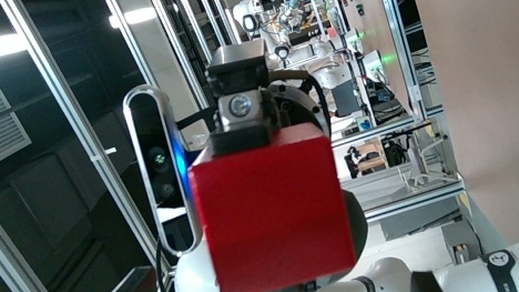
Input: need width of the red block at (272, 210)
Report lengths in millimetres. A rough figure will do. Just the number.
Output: 49
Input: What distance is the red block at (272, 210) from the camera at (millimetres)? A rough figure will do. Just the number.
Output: 150
